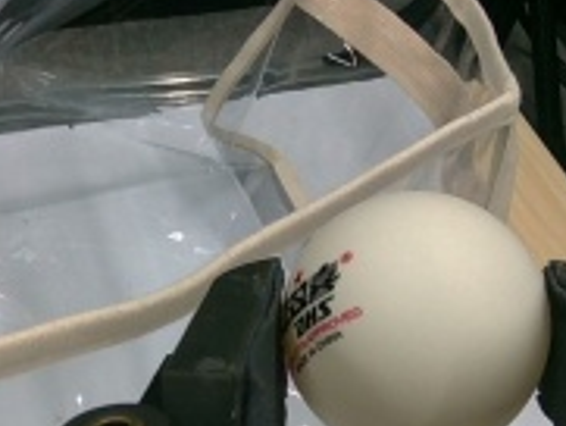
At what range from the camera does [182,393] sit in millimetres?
69

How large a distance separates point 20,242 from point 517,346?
14.23 inches

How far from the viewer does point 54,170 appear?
16.84 inches

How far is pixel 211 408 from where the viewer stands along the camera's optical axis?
0.224 ft

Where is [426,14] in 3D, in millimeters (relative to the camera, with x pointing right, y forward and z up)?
(68, 319, 92)

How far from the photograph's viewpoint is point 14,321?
1.205 feet

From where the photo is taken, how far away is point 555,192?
50.1 centimetres

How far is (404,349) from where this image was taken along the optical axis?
0.08 m

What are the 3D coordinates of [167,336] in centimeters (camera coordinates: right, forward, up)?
(-6.1, 36.9, -6.7)

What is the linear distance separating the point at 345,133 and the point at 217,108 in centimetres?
11.6

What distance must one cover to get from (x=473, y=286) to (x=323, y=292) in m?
0.02

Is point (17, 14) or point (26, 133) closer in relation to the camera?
point (17, 14)

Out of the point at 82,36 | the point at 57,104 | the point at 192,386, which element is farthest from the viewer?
the point at 57,104

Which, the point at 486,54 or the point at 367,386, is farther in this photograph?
the point at 486,54

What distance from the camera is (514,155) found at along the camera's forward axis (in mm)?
227

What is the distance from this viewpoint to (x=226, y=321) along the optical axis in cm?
8.1

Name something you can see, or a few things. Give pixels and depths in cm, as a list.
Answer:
- white ping-pong ball (417, 324): 8.0 cm

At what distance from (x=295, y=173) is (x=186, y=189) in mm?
70
